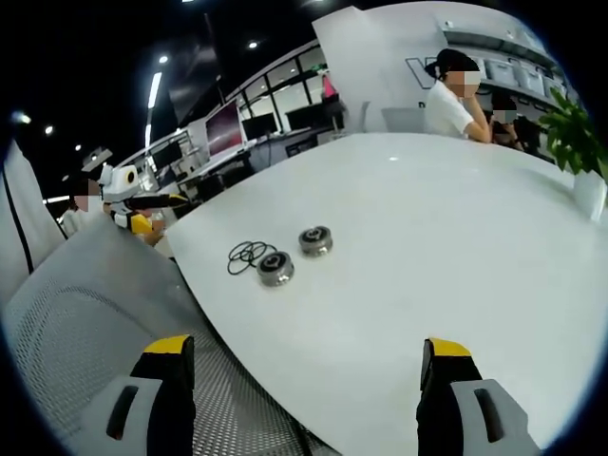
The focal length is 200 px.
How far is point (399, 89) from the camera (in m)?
1.671
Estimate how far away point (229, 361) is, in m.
0.161
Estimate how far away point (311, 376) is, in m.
0.128
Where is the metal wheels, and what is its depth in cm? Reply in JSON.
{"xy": [315, 241], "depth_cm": 23.9}
